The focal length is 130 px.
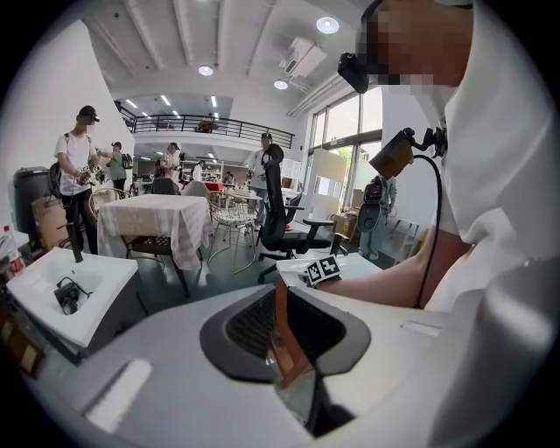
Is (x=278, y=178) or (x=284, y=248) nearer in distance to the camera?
(x=278, y=178)

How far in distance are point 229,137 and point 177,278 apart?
548.4 centimetres

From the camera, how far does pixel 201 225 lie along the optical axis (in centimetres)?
106.3

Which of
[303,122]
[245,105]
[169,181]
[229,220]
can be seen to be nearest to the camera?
[229,220]

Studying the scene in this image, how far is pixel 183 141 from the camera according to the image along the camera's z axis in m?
4.005

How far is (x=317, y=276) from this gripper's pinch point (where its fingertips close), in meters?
0.301

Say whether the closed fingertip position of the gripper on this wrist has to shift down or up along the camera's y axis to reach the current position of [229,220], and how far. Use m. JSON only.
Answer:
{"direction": "up", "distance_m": 0.063}

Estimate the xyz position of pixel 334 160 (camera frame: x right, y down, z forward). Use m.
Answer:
(1.402, -1.547, 3.004)

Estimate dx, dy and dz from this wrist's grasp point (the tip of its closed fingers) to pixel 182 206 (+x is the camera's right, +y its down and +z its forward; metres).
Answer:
(-0.574, -0.147, 0.564)

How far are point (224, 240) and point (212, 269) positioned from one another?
0.679m

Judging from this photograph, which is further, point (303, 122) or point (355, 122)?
point (303, 122)

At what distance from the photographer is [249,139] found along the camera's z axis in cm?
492.5

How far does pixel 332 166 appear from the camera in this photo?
3039mm

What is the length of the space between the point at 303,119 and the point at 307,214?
4.797 metres

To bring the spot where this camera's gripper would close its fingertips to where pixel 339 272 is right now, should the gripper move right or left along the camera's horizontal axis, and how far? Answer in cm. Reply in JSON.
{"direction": "right", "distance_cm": 17.1}

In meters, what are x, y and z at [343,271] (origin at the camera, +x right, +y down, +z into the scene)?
(0.342, 0.264, 0.635)

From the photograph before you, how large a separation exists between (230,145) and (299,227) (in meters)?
5.178

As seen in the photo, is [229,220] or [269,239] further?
[229,220]

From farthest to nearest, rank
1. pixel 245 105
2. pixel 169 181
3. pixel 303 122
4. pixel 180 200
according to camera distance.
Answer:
pixel 303 122, pixel 245 105, pixel 169 181, pixel 180 200

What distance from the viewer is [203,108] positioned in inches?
158.91

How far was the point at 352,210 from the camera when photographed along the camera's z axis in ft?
8.615

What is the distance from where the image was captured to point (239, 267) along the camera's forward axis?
1.296 m

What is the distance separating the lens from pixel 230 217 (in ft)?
4.085

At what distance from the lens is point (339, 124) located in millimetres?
3609

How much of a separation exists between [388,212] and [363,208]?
395mm

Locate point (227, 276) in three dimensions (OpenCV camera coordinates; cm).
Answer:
(-47.4, 50.5, 113.7)

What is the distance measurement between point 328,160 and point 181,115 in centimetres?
576.7
